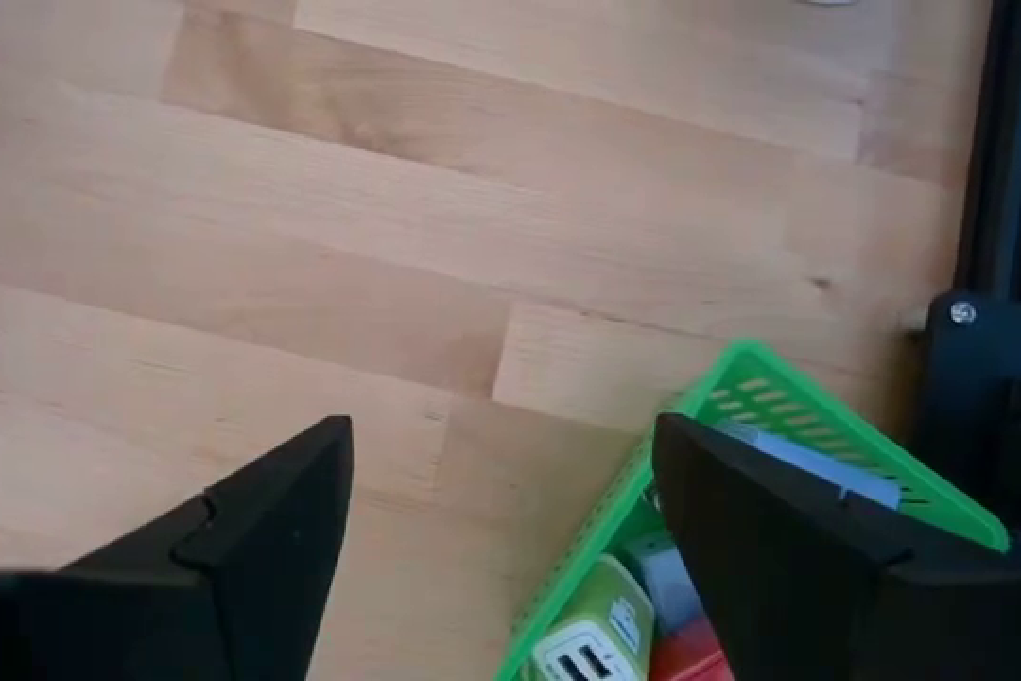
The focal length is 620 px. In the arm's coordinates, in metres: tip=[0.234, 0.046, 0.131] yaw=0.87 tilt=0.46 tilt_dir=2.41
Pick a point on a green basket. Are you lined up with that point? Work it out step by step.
Green basket: at (759, 405)
Spot straight below the gripper: (476, 419)
Error right in the image ≈ 0.105 m
Error up in the image ≈ 0.005 m
Image right, in the arm's axes = (cos(yaw), sin(yaw)) = (cos(0.87), sin(0.87)) = (0.645, 0.764)
Image up, in the arm's axes = (-sin(yaw), cos(yaw)) = (-0.764, 0.645)
Move = error right × image right + error up × image up = 0.105 × (0.645, 0.764) + 0.005 × (-0.764, 0.645) = (0.064, 0.083) m
Target = tip + move = (0.234, 0.046) + (0.064, 0.083) = (0.298, 0.129) m
Distance to move = √(0.064² + 0.083²) = 0.105 m
Lined up (within 0.02 m)? 0.105 ≥ 0.02, so no
